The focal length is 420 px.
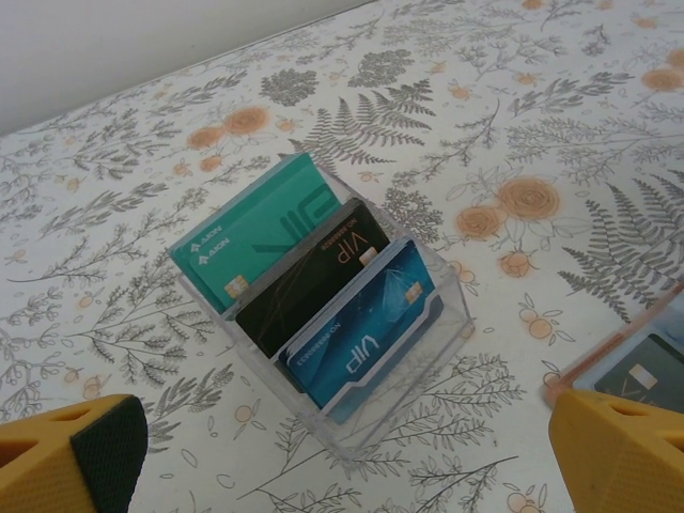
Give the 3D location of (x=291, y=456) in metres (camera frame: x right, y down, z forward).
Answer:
(-0.024, 0.104, 0.218)

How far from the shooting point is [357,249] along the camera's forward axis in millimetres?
227

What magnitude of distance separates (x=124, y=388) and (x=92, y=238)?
13.7 cm

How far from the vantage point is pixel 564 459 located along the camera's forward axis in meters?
0.089

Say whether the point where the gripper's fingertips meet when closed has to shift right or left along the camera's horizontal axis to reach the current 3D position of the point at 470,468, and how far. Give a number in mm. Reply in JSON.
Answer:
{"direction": "right", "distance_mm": 63}

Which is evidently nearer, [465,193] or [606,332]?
[606,332]

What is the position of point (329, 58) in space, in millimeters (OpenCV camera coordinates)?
(-8, -203, 428)

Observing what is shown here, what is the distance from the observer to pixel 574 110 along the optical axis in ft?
1.101

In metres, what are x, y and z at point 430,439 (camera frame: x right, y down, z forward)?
(0.047, 0.093, 0.213)

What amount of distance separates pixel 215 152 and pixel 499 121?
24.1cm

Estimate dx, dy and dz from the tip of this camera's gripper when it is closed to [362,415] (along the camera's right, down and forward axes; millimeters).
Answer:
(11, 48, 127)

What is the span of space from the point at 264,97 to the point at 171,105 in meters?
0.097

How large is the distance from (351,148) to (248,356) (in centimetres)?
18.9

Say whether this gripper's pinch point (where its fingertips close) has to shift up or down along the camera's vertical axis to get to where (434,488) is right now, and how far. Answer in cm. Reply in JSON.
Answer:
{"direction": "down", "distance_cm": 7.7}

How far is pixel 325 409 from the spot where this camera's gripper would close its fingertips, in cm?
12.1

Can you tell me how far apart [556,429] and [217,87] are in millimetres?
432

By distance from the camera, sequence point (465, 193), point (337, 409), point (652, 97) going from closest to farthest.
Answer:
point (337, 409) → point (465, 193) → point (652, 97)

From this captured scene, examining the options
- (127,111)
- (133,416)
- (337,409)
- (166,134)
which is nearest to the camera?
(133,416)

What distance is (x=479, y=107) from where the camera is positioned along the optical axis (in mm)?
353

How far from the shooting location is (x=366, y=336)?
21.3 cm

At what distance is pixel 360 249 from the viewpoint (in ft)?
0.748

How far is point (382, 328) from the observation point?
21.8cm

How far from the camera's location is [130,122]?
41.4 centimetres

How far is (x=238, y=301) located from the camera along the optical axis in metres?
0.204

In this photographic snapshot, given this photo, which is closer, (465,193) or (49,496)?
(49,496)

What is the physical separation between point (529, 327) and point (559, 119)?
189 mm

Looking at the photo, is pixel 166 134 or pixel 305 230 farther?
pixel 166 134
